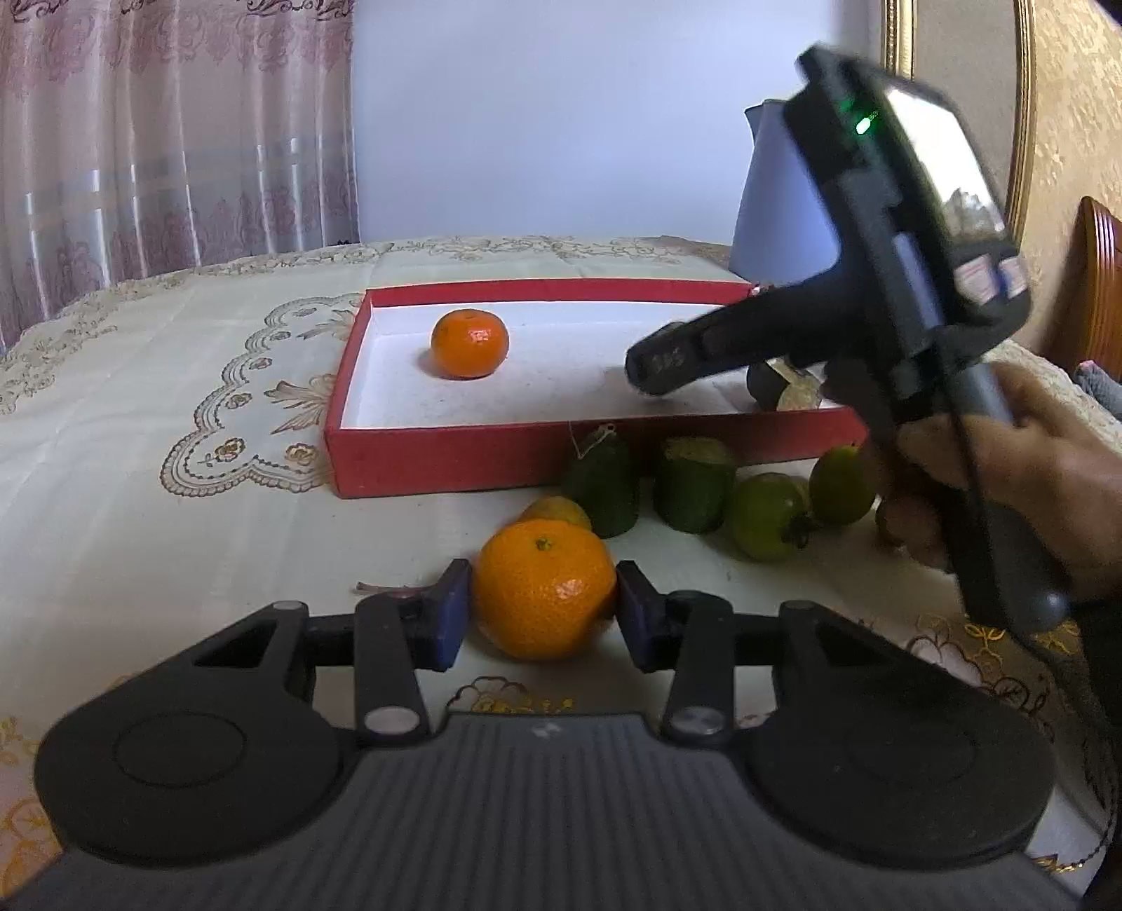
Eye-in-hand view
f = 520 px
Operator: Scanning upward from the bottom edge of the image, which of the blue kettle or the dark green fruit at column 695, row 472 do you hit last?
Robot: the blue kettle
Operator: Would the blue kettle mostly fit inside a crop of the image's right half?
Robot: yes
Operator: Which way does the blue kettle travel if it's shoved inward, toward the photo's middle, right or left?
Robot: left
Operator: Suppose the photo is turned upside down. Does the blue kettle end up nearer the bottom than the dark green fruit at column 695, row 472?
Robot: yes
